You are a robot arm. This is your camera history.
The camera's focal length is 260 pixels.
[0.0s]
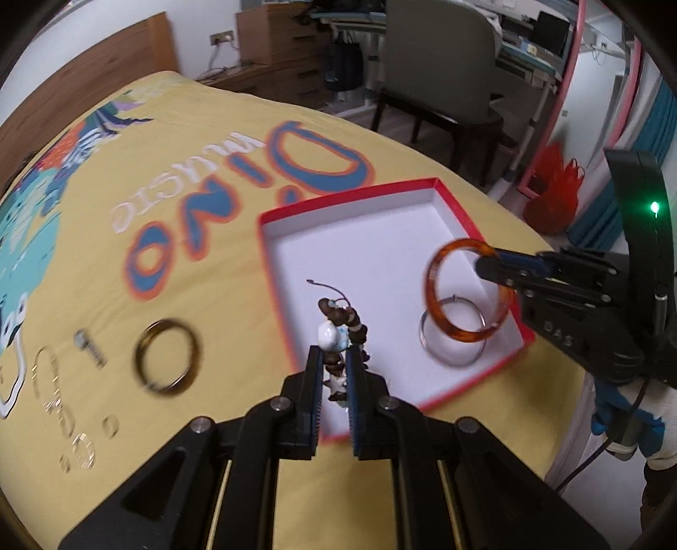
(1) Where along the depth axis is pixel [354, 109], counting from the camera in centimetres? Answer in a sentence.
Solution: It's 149.2 cm away.
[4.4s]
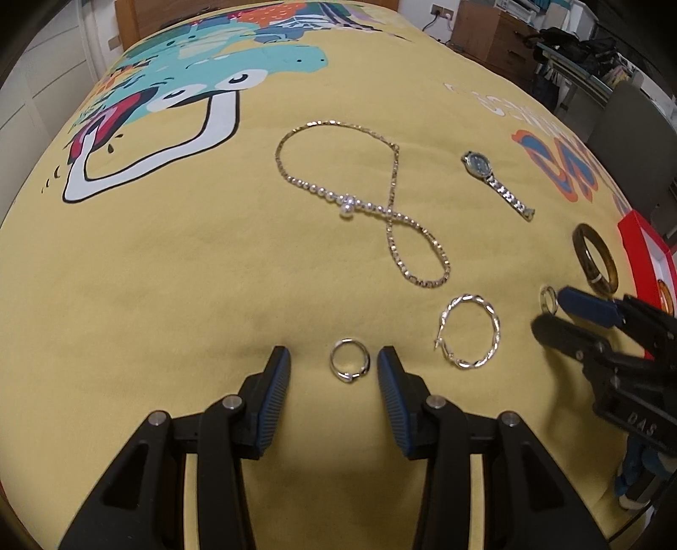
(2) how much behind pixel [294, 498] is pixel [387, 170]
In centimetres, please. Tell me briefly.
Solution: 7.6 cm.
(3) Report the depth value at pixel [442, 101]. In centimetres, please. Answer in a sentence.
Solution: I'd say 22.9 cm.
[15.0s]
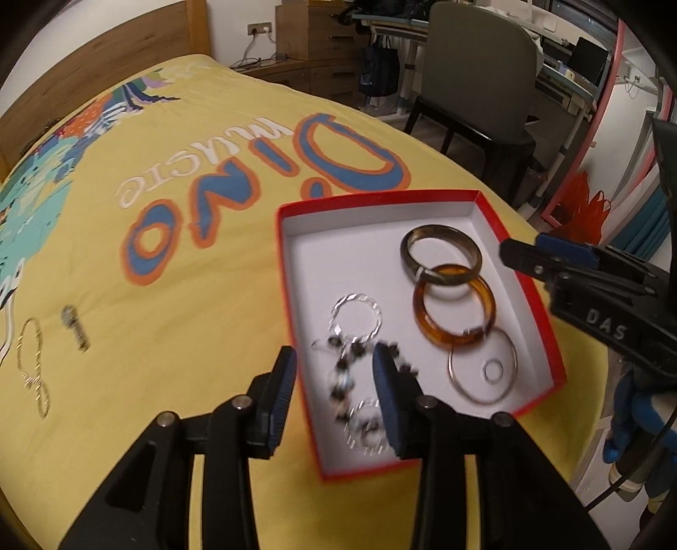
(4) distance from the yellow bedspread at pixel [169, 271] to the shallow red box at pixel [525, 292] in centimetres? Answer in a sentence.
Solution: I'd say 32.7 cm.
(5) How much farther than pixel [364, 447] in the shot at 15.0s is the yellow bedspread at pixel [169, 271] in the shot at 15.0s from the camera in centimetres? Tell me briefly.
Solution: About 5.5 cm.
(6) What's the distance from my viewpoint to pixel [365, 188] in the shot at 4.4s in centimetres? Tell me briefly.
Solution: Looks like 15.2 cm.
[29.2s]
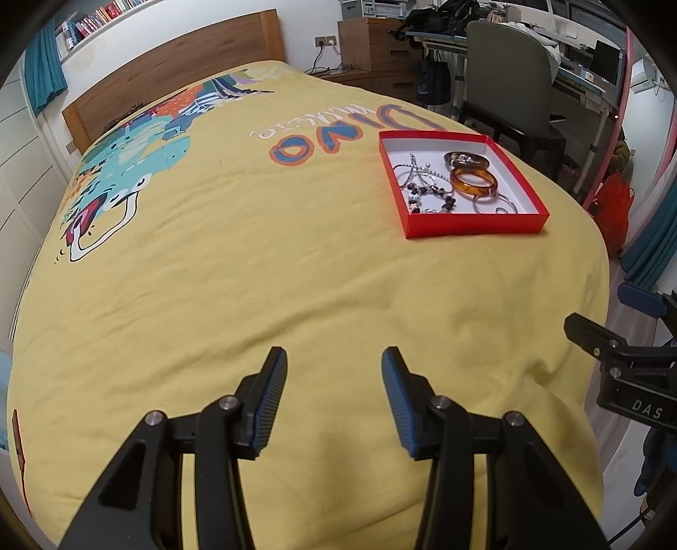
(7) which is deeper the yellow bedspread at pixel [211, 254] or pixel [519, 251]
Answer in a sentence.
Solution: The farther one is the yellow bedspread at pixel [211, 254].
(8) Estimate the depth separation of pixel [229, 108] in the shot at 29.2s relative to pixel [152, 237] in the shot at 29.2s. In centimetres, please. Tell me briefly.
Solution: 38.5 cm behind.
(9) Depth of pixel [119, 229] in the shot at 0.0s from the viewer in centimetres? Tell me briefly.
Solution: About 27.8 cm.
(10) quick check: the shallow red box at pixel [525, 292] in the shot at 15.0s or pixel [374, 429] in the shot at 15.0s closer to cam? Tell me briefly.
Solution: Pixel [374, 429] in the shot at 15.0s.
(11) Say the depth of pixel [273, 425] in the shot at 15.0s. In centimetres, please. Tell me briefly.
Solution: About 7.2 cm from the camera.
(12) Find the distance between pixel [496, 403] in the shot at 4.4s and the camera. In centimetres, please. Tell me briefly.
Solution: Somewhere near 10.4 cm.
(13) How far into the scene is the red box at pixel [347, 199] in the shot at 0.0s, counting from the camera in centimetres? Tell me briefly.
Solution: Approximately 25.5 cm.
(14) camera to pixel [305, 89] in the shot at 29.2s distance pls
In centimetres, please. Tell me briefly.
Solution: About 76.5 cm.
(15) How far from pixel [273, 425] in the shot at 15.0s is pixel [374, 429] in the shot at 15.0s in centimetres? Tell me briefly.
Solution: 11.3 cm
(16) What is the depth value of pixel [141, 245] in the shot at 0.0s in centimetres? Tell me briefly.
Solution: Approximately 26.3 cm.
